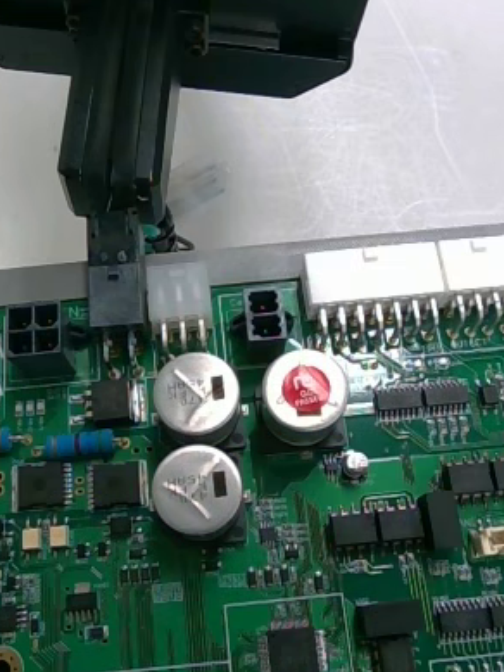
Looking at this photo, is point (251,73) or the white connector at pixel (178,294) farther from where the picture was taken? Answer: point (251,73)
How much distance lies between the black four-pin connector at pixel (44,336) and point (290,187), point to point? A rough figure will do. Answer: 24 cm
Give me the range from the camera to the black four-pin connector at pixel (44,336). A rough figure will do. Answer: 15 cm
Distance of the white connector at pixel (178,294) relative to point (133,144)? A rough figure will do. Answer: 3 cm
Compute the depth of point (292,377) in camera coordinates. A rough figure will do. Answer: 14 cm
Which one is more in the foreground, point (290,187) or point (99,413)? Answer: point (99,413)
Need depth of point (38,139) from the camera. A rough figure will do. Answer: 37 cm
